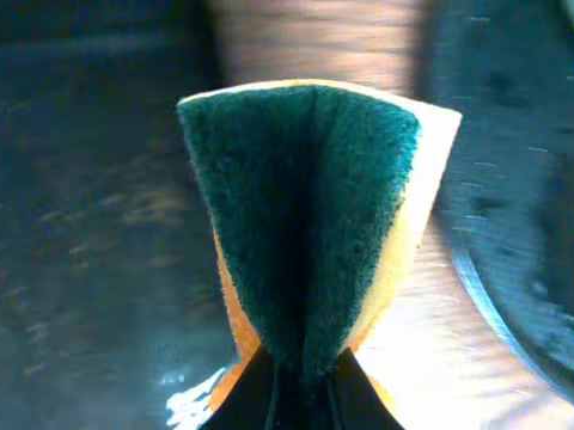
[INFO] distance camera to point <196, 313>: 0.188 meters
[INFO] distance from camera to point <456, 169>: 0.205 meters
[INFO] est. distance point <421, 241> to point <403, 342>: 0.054 meters
